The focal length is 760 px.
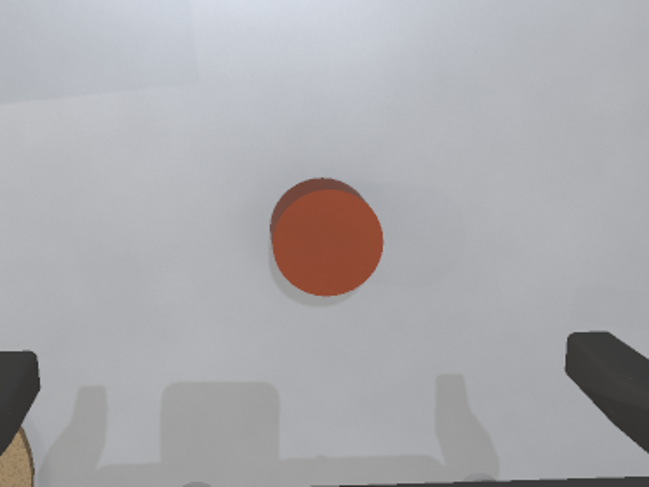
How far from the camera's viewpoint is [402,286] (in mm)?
253

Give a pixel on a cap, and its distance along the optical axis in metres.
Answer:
(326,237), 0.225 metres

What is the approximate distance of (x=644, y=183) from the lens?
0.25m

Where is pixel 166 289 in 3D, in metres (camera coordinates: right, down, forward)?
(-0.052, 0.015, 0.244)

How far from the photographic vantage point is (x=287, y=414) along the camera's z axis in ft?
0.85

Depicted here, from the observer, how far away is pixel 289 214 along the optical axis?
222mm

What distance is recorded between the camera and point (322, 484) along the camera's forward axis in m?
0.27

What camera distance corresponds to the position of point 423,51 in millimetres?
234

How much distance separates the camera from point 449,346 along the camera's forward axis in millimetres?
260

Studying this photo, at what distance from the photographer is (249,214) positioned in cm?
24.1
